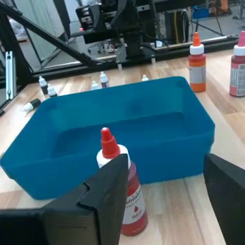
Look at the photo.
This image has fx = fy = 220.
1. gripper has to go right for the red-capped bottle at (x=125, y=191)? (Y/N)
N.
